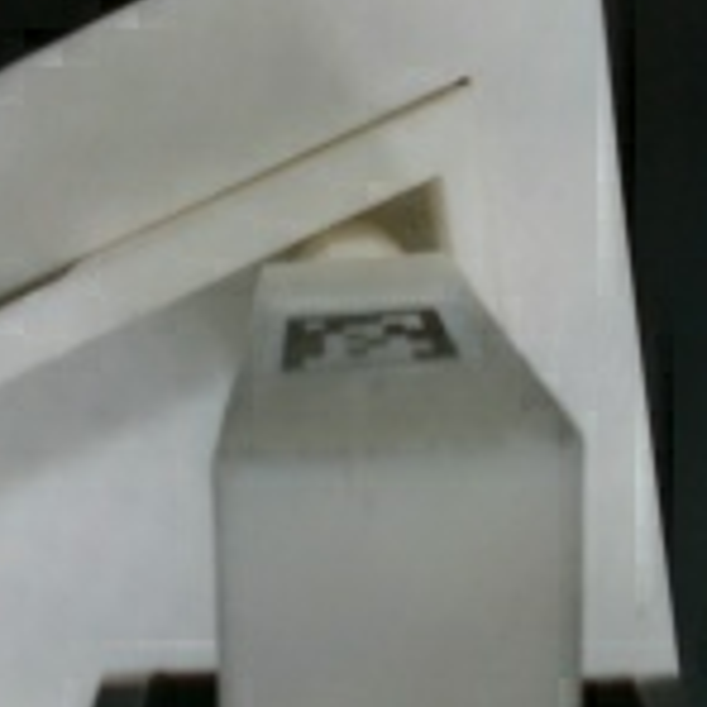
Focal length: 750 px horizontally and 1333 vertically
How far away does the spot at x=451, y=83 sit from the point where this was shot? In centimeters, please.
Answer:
11.9
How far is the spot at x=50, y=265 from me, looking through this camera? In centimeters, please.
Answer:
12.9
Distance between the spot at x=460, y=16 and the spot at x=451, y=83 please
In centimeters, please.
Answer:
0.6
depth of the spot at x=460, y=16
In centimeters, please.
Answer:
11.7
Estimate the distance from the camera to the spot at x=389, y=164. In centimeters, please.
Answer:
12.1
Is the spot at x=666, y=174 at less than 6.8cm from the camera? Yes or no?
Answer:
No.
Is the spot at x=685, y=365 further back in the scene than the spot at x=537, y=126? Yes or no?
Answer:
Yes.
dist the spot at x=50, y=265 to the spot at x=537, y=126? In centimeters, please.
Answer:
8.2
